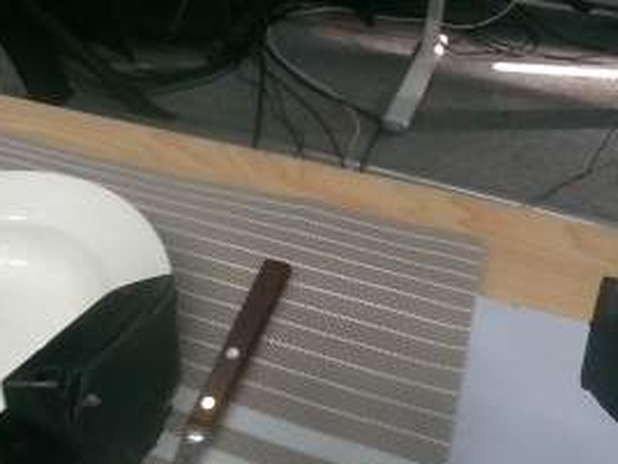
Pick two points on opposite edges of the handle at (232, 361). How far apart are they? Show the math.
Real size ≈ 9.4 cm
Endpoints: (202, 425), (279, 262)
Size in the image = √((279 - 202)² + (425 - 262)²) = 180 px
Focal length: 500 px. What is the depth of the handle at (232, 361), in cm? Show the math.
Depth = focal length × real size / size in the image = 500 × 9.4 / 180 = 26.1 cm
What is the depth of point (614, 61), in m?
1.560
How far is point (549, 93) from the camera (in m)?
1.461
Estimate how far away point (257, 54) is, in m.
1.599
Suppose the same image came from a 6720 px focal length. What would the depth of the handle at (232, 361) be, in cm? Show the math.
Depth = focal length × real size / size in the image = 6720 × 9.4 / 180 = 350.9 cm
